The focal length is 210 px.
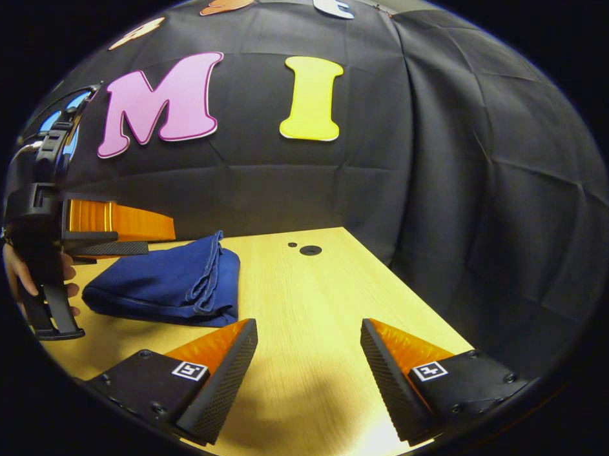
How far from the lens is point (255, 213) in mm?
558

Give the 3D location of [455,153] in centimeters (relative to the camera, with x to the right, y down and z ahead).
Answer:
(45.2, -25.8, 45.9)

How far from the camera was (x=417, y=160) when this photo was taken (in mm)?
552

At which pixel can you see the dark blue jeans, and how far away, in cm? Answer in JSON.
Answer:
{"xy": [168, 281], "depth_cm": 28.9}

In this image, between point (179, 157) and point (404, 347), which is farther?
point (179, 157)

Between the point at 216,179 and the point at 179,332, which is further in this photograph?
the point at 216,179

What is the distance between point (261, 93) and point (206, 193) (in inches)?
12.81

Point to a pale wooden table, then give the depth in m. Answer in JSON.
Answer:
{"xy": [329, 298], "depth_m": 0.320}

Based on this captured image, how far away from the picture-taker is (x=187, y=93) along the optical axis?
0.344 meters

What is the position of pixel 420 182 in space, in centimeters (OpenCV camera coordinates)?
(36.2, -16.2, 56.2)

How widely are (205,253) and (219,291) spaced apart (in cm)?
13.2

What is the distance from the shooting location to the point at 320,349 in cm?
21.6

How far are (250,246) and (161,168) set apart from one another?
0.341 metres

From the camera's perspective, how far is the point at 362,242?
67.2 cm

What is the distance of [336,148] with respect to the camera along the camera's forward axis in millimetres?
511

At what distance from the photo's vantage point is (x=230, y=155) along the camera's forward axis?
0.460 m

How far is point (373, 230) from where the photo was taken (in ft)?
2.159

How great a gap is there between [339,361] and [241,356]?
0.160 m

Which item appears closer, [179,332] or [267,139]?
[179,332]
